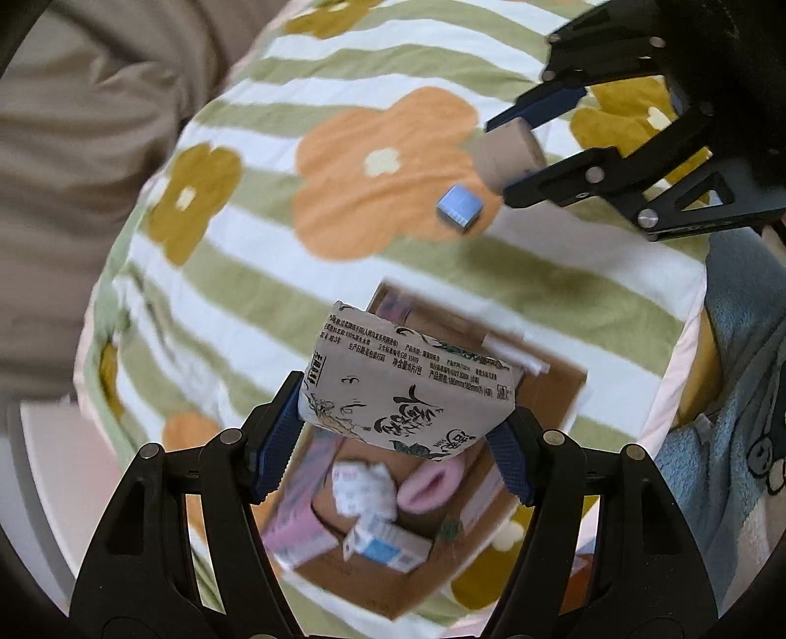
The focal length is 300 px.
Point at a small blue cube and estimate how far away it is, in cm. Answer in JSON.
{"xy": [459, 207], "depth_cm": 30.2}
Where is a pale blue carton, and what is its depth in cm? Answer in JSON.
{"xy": [390, 546], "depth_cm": 25.9}
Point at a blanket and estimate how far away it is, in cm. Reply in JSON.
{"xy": [255, 275], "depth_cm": 39.0}
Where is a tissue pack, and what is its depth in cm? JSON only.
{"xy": [407, 393], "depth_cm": 8.0}
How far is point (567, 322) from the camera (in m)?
0.284
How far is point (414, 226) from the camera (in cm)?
33.7
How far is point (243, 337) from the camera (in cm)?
38.8
